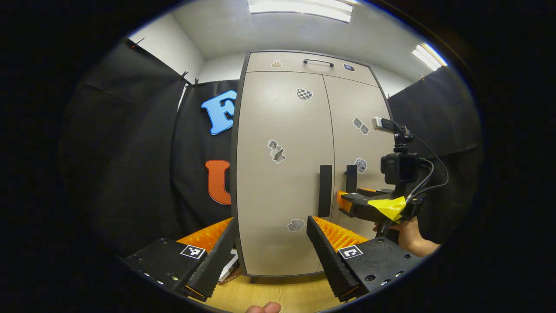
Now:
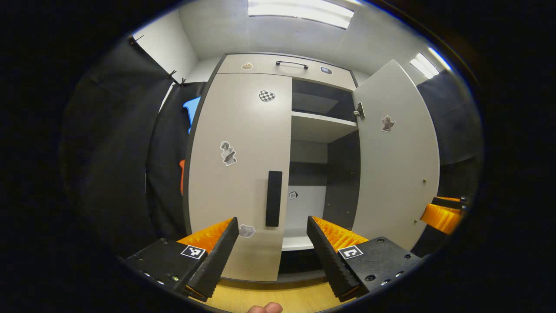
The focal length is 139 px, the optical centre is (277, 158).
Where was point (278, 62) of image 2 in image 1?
[305, 60]
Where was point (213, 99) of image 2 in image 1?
[250, 98]
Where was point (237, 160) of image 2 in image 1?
[287, 157]
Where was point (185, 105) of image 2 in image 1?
[203, 105]
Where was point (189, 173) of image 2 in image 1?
[236, 173]
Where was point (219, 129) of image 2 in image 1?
[264, 128]
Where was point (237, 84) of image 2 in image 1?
[272, 82]
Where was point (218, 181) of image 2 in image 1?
[269, 179]
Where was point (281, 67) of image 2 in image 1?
[309, 65]
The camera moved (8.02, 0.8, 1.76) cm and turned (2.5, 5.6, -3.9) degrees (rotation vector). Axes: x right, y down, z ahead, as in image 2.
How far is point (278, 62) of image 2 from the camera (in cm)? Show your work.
Same point in image 1: (305, 60)
Lens distortion: too large to triangulate
Depth by eye ≈ 35.1 cm
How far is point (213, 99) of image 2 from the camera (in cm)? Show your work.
Same point in image 1: (250, 98)
Lens distortion: too large to triangulate
Depth by eye ≈ 31.1 cm
